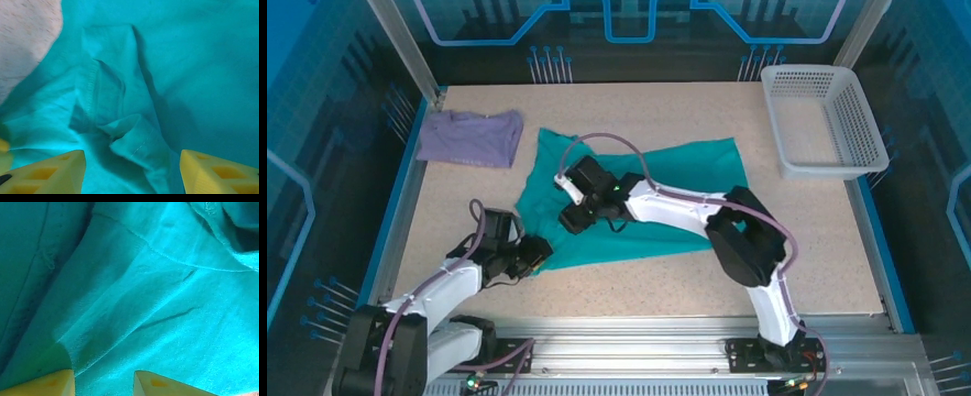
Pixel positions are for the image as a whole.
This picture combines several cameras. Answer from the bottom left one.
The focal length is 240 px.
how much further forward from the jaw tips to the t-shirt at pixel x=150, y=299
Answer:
0.7 inches
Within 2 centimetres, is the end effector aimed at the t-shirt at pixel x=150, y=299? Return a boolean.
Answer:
false
